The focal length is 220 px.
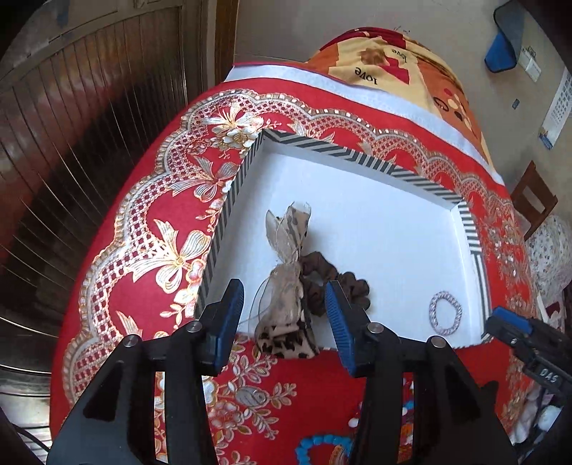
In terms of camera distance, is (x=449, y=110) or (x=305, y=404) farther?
(x=449, y=110)

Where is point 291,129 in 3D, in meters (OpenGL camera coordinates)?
(0.013, 0.153, -0.297)

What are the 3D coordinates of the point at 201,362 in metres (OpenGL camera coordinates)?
(-0.029, -0.045, -0.064)

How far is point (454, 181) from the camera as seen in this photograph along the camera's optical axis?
1.059ft

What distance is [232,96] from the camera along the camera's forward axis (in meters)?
0.30

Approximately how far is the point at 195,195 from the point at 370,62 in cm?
45.1

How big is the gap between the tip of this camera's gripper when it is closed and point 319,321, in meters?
0.07

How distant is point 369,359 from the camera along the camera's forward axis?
0.07 metres

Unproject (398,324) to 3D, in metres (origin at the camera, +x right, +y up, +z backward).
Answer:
(0.116, -0.091, -0.188)

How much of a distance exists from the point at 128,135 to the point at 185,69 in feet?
0.82

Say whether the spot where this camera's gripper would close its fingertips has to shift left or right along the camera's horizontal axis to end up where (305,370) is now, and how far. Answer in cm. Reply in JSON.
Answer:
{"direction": "right", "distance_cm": 1.9}

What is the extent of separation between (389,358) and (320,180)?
0.768 feet

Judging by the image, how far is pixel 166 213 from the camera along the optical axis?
8.40 inches

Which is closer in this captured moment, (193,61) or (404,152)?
(404,152)

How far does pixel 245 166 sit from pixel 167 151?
13.4 cm

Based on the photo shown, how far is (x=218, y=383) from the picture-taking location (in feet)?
0.47

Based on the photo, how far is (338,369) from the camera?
0.534 feet

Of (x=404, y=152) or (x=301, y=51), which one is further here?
(x=301, y=51)

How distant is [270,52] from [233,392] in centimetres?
80.1

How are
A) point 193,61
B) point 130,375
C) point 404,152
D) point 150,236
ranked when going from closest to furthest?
point 130,375, point 150,236, point 404,152, point 193,61

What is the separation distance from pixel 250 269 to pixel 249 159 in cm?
11.8

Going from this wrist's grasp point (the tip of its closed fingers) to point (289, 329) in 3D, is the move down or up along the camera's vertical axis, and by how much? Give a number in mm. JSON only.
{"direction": "down", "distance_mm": 21}

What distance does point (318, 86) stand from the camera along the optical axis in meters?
0.32

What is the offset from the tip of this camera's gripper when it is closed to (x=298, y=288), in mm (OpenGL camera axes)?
(10, 0, -6)

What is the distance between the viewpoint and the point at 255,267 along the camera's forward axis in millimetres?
198

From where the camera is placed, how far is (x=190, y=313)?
17.0cm

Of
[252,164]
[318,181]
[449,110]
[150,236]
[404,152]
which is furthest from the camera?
[449,110]
